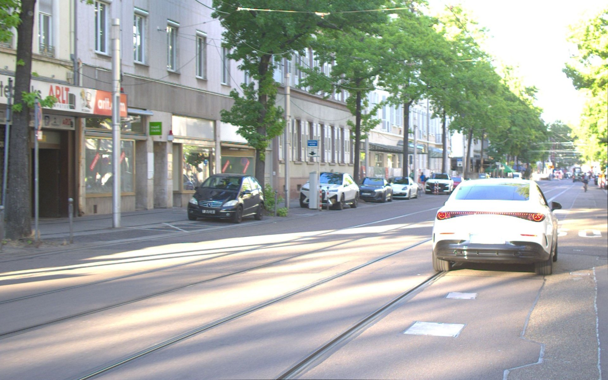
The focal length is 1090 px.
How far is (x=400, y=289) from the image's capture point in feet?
47.1

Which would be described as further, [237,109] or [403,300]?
[237,109]

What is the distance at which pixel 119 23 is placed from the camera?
3803 cm

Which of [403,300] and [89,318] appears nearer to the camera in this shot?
[89,318]

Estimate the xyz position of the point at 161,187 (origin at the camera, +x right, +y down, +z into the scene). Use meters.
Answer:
(-5.38, 0.07, 41.50)

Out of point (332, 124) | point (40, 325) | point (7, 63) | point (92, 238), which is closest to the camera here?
point (40, 325)

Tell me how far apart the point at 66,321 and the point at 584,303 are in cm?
620

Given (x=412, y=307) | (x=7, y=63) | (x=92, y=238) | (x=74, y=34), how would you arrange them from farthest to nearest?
(x=74, y=34) → (x=7, y=63) → (x=92, y=238) → (x=412, y=307)

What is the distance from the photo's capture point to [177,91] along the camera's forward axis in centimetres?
4306

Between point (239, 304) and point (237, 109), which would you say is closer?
point (239, 304)

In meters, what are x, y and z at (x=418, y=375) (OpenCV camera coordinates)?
(0.90, 1.45, 8.39)

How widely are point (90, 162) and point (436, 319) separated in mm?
25483

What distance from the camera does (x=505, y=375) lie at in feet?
28.0

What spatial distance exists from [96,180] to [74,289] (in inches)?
860

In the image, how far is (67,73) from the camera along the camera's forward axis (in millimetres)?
34205

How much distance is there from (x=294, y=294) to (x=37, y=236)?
11395mm

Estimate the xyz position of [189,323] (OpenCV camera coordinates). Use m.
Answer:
(-1.14, 1.38, 10.97)

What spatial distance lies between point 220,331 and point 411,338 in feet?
6.10

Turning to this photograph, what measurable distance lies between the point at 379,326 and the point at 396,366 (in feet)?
7.34

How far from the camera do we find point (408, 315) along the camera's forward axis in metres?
11.8

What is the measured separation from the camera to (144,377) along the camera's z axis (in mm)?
8091

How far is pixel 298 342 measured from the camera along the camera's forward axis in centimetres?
979

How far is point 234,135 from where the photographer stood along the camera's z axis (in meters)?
50.0
